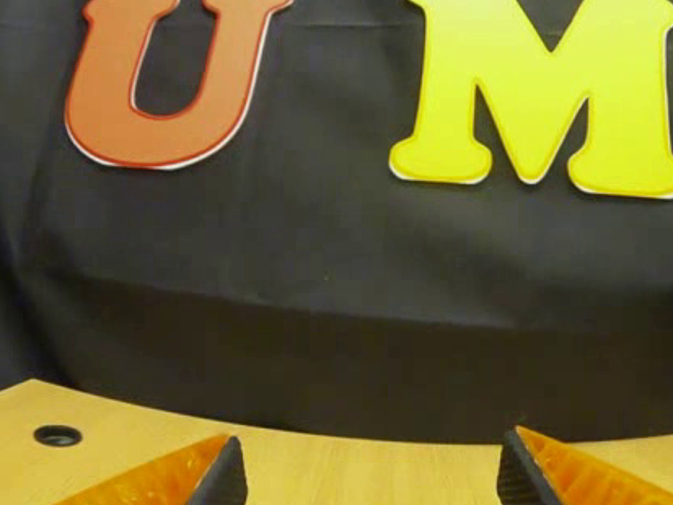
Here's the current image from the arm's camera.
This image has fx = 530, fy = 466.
From the viewpoint of this shot, is the spot at pixel x=657, y=474 under 74 centimetres away? Write 1 for yes and 0 for no.
1
What is the distance between the spot at pixel x=468, y=10 and the spot at pixel x=214, y=98, measured point to point? No need to be exact. Write numbers in words.
Thirty-one centimetres
What's the straight distance from the spot at pixel x=483, y=82 over to the spot at pixel x=48, y=175? No need to be exact. Write numbers in words.
Fifty-two centimetres
